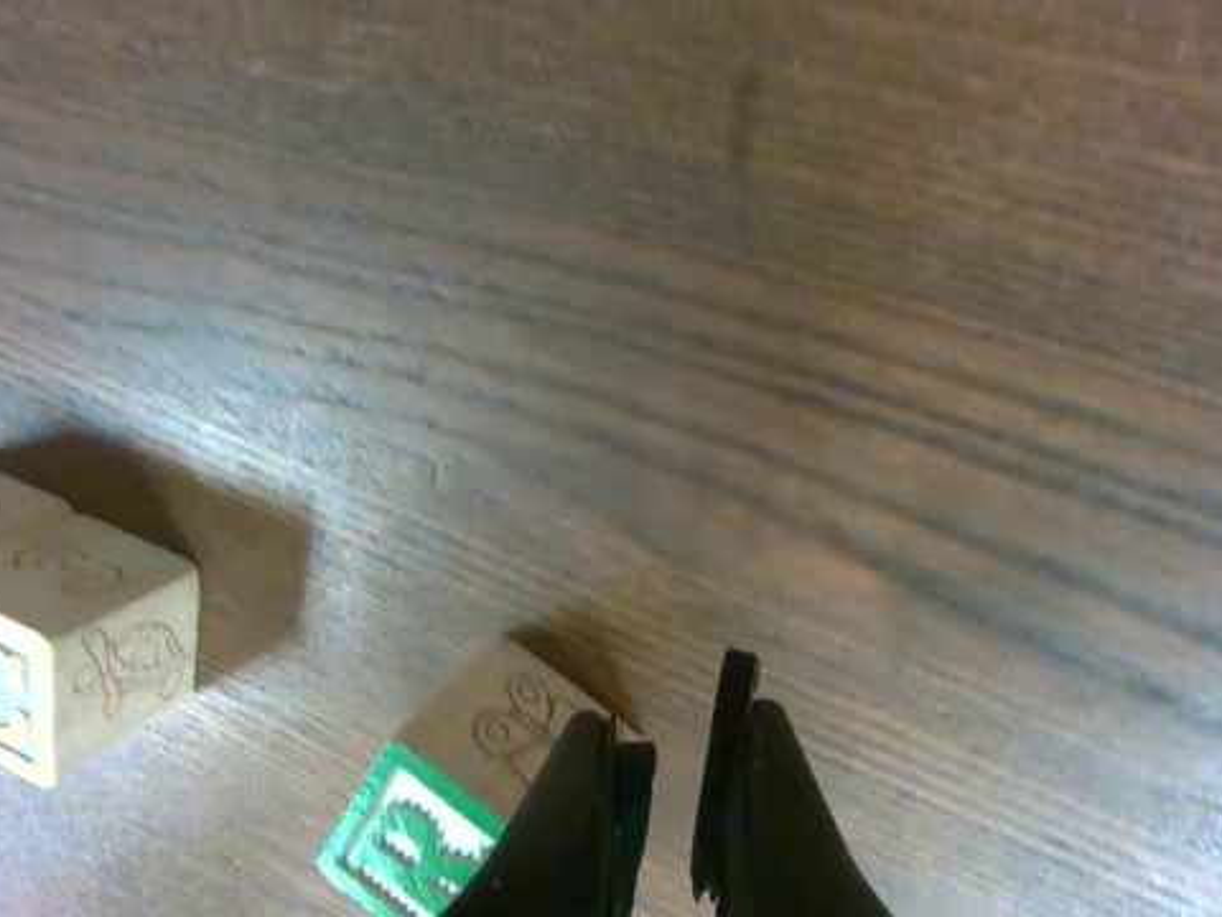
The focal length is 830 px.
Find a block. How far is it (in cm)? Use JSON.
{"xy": [52, 620], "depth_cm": 12.7}
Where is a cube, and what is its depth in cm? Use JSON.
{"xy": [454, 773], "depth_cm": 11.4}
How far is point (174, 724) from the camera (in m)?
0.165
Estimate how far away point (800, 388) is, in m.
0.107
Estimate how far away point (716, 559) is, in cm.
11.7
